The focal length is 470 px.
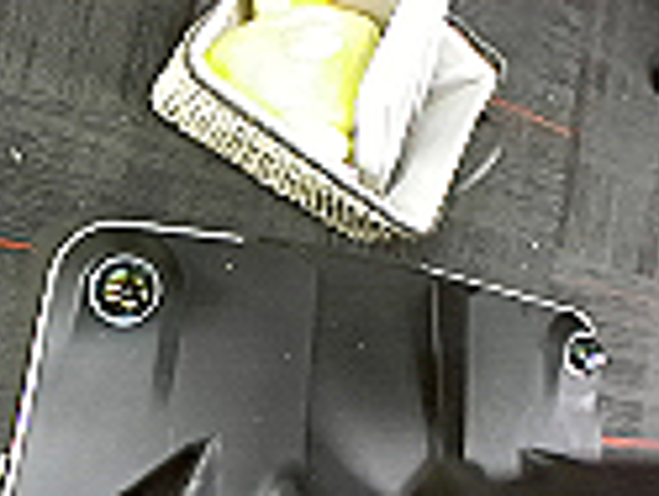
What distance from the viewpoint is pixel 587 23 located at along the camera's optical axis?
1086 mm

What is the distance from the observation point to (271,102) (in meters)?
0.578

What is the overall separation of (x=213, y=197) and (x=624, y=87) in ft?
3.269

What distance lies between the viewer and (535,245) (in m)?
0.999

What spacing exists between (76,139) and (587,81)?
1.032m

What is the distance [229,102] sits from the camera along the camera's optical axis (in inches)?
20.30

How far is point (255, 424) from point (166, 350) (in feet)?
0.330

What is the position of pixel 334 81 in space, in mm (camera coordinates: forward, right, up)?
(580, 5, 200)

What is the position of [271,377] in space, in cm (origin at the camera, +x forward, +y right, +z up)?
(41.0, -5.1, -11.4)

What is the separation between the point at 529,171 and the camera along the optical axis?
994 mm

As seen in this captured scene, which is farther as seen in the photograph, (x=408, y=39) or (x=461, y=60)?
(x=461, y=60)

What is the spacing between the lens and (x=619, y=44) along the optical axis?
113.9 cm

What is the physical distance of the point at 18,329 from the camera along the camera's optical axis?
21.37 inches

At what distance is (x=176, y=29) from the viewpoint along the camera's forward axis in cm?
65.0

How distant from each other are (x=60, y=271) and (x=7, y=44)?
1.291ft

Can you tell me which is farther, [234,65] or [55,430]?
[234,65]

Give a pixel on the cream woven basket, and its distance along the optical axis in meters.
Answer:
(282, 166), 0.609 meters

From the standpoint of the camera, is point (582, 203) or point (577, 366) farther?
point (582, 203)
